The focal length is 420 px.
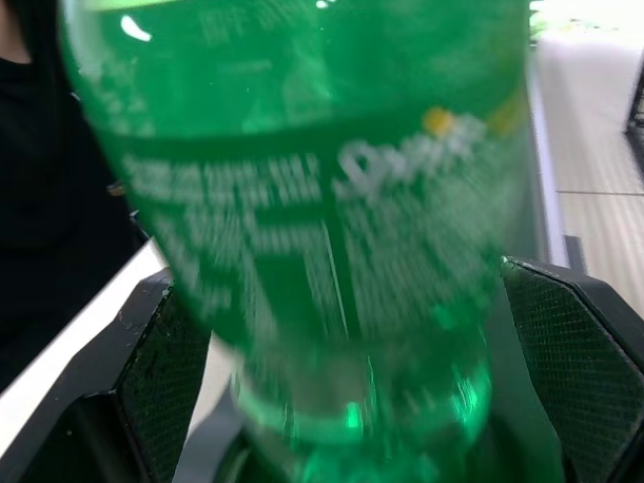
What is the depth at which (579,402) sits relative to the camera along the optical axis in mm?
69

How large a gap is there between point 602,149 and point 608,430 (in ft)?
1.127

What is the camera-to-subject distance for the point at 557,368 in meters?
0.076

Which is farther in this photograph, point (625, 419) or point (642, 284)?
point (642, 284)

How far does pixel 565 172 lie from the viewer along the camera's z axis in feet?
1.034

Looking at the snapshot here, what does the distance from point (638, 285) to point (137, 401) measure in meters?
0.256

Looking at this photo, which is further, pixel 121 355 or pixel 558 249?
pixel 558 249

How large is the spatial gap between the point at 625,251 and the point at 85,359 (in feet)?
0.926

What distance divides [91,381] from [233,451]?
0.057 m

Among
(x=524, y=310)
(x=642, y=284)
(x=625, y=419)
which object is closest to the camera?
(x=625, y=419)

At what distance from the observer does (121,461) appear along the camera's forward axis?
61 mm

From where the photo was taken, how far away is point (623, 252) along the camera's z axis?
0.243m

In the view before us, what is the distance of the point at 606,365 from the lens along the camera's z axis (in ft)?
0.207

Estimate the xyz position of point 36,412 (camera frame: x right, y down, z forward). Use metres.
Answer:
(-0.039, 0.023, 0.056)

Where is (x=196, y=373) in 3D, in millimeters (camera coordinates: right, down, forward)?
(-25, 26, 81)

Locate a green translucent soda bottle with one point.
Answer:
(325, 248)

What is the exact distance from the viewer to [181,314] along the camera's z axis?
0.076 m

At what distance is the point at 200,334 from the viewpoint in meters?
0.083
